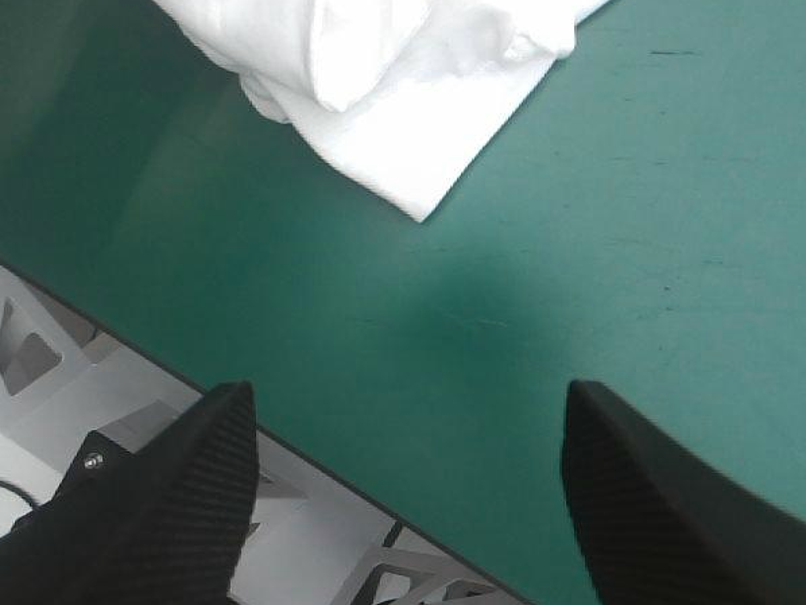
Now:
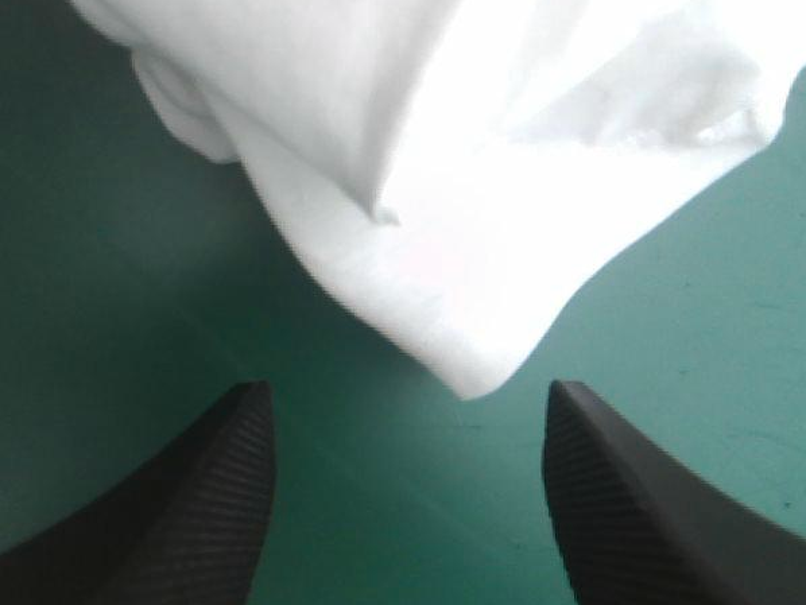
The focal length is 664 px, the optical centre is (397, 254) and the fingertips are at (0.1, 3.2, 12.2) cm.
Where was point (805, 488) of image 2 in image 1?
[677, 276]
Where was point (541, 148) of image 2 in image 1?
[433, 84]
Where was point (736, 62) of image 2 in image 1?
[497, 13]
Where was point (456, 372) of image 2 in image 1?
[408, 205]
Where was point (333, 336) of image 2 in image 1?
[347, 201]
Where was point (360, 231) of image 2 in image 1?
[336, 127]
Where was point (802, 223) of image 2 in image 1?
[626, 104]
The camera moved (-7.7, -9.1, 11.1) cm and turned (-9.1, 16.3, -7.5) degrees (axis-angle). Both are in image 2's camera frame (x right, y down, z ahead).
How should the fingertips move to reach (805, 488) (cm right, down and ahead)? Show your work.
In image 1: (677, 276)
Lens distortion: small
Corrected for the turn = (677, 276) rotated by (9.1, -16.3, 7.5) degrees = (476, 194)
Parallax in x = 476 − 805 = -329 px
Pixels from centre = 476 − 397 = 79 px
Depth = (focal length × move right − pixels from centre × move ahead) ÷ parallax = (664 × (-7.7) − 79 × 11.1) ÷ (-329) = (-5112.8 − 876.9) ÷ (-329) = -5989.7 ÷ (-329) = 18.2 cm
Right of the camera ≈ 11.0 cm
Down from the camera ≈ 6.4 cm
From the fingertips = (right, down, depth) − fingertips = (11.0, 6.4, 18.2) − (0.1, 3.2, 12.2) = (10.9, 3.2, 6.0) cm
Would closing now pinch that exact spot? no
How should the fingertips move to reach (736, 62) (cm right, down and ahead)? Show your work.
In image 1: (497, 13)
Lens distortion: small
Corrected for the turn = (497, 13) rotated by (9.1, -16.3, 7.5) degrees = (347, -108)
Parallax in x = 347 − 736 = -389 px
Pixels from centre = 347 − 397 = -50 px
Depth = (focal length × move right − pixels from centre × move ahead) ÷ parallax = (664 × (-7.7) − (-50) × 11.1) ÷ (-389) = (-5112.8 − (-555)) ÷ (-389) = -4557.8 ÷ (-389) = 11.7 cm
Right of the camera = (x − centre x) × depth ÷ focal length = (736 − 397) × 11.7 ÷ 664 = 6.0 cm
Down from the camera = (y − centre y) × depth ÷ focal length = (62 − 254) × 11.7 ÷ 664 = -3.4 cm
From the fingertips = (right, down, depth) − fingertips = (6.0, -3.4, 11.7) − (0.1, 3.2, 12.2) = (5.9, -6.6, -0.5) cm
Would closing now pinch that exact spot? no
